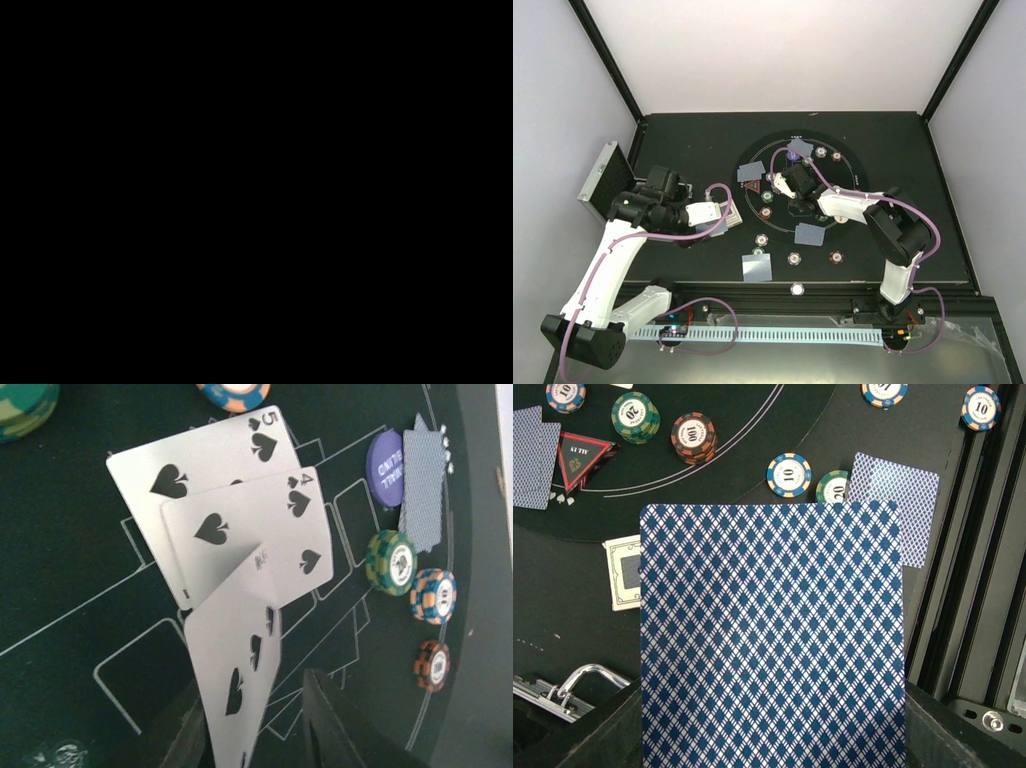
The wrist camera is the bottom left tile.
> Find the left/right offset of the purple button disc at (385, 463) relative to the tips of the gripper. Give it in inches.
Approximately 3.0 in to the right.
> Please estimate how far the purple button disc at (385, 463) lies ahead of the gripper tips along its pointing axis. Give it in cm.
Roughly 13.6 cm ahead of the tips.
